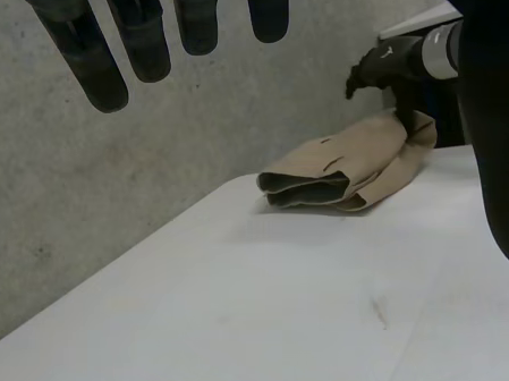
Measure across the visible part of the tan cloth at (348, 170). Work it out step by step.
Actual size: about 27.2 cm
Opposite edges: (269, 201), (435, 136)
Size in the image = sqrt((435 - 269)^2 + (201 - 136)^2) = 178 px
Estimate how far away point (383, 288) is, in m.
0.422
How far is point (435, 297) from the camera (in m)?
0.387
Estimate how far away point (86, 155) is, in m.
0.719
